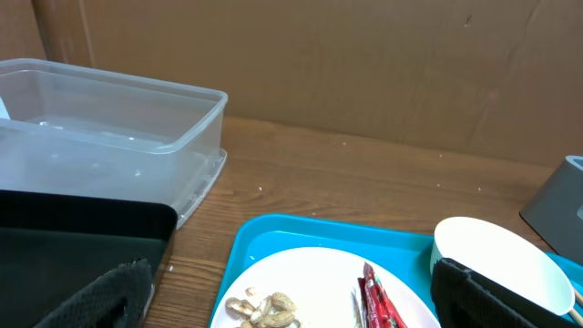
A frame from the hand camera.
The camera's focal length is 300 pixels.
- Judging by the photo, are the gripper fingertips left of the tray near 274,232 or right of it?
- right
- From the gripper, is the white plate near 308,272 toward the right or left edge of the image?
- right
- With this view, which vertical direction should the gripper go to line up with the white plate near 308,272?
- down
